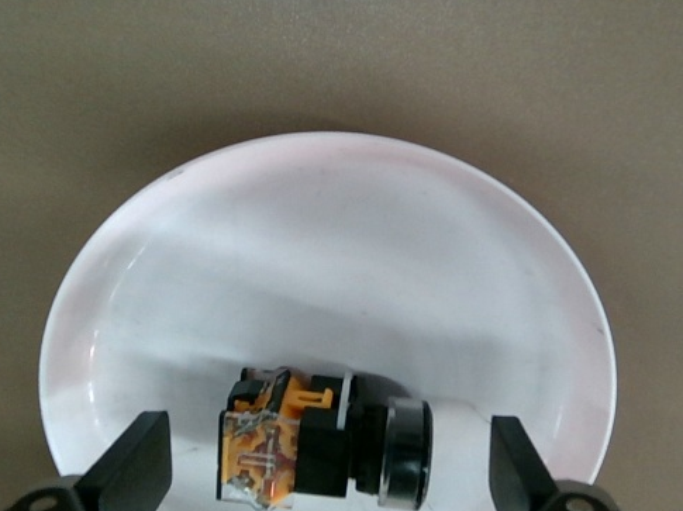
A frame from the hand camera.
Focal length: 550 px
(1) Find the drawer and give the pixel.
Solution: No drawer in this image.
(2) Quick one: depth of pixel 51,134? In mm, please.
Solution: 173 mm.
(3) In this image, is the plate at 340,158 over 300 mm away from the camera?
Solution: No.
